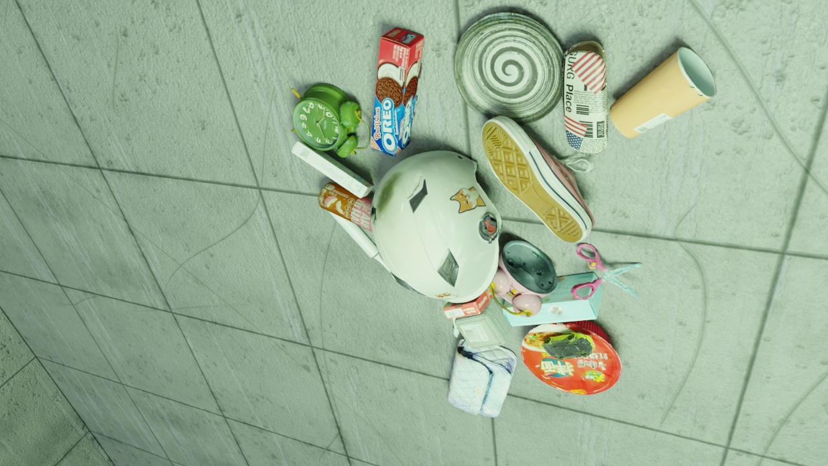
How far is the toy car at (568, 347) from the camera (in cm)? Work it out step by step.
Opposite edges: (543, 348), (593, 343)
Physical size ≈ 9.3 cm
Apparent size = √((593 − 543)² + (348 − 343)²) = 50 px
Focal length ≈ 590 px
Distance from the camera = focal length × physical size ÷ apparent size = 590 × 9.3 ÷ 50 = 109.7 cm
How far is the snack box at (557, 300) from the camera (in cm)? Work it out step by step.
Opposite edges: (503, 310), (600, 301)
Physical size ≈ 18.4 cm
Apparent size = √((600 − 503)² + (310 − 301)²) = 97 px
Distance from the camera = focal length × physical size ÷ apparent size = 590 × 18.4 ÷ 97 = 111.9 cm
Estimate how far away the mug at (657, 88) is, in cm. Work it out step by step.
Opposite edges: (621, 134), (706, 64)
Physical size ≈ 15.2 cm
Apparent size = √((706 − 621)² + (134 − 64)²) = 110 px
Distance from the camera = focal length × physical size ÷ apparent size = 590 × 15.2 ÷ 110 = 81.5 cm
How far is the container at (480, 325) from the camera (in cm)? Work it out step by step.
Opposite edges: (459, 334), (502, 311)
Physical size ≈ 9.7 cm
Apparent size = √((502 − 459)² + (334 − 311)²) = 49 px
Distance from the camera = focal length × physical size ÷ apparent size = 590 × 9.7 ÷ 49 = 116.8 cm
